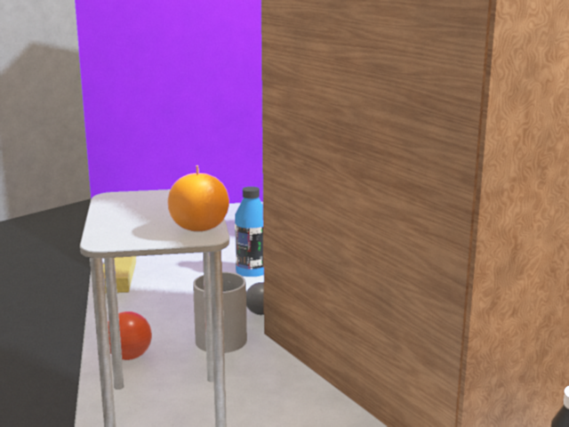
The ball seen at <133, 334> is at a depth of 1068 millimetres.
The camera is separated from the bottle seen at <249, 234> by 1348 millimetres.
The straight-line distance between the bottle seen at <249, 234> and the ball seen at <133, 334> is 339 millimetres.
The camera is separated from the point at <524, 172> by 783 millimetres.
